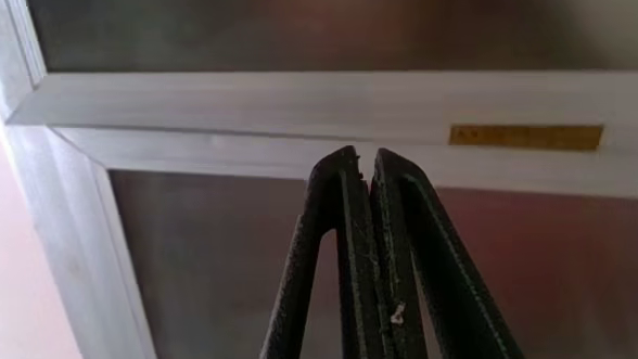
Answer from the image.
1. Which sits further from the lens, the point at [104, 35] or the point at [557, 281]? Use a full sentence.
Of the point at [557, 281] and the point at [104, 35], the more remote from the camera is the point at [557, 281].
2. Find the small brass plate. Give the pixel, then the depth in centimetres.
[527, 137], 42.6 cm
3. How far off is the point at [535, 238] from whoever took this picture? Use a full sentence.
The camera depth at the point at [535, 238] is 48.1 cm.
